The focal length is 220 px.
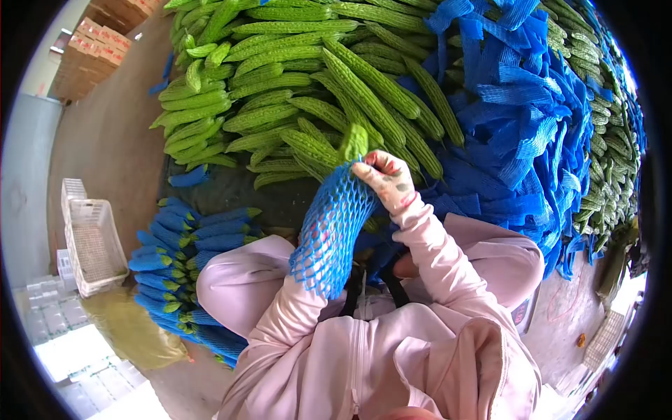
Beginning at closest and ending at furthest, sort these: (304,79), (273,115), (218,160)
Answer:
(304,79) < (273,115) < (218,160)

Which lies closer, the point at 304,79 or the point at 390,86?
the point at 390,86

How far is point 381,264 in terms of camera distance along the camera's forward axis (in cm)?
61.4

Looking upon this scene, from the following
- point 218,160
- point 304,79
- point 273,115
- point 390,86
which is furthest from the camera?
point 218,160

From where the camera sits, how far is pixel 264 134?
0.586 metres

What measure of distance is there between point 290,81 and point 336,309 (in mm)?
582

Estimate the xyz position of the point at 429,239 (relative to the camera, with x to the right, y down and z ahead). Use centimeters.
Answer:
(15.3, 5.4, 29.2)

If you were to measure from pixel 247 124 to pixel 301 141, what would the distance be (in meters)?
0.212

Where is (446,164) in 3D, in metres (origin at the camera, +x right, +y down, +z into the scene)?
(0.325, -0.105, 0.517)

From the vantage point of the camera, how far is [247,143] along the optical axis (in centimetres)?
60.1

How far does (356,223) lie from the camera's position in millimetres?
317

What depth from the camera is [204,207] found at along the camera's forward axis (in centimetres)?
80.5

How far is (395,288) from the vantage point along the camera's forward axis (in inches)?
15.82

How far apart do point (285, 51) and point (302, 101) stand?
15.2 cm

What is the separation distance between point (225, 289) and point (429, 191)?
53.6 centimetres

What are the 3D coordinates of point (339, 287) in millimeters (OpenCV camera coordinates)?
(19, 129, 313)

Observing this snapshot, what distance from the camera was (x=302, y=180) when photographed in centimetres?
71.0

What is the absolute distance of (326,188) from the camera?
335 mm

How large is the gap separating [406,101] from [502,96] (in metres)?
0.245

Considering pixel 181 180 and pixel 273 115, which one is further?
pixel 181 180

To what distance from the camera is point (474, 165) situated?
441 millimetres

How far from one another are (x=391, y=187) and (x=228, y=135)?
0.681 meters

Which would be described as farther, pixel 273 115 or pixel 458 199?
pixel 273 115
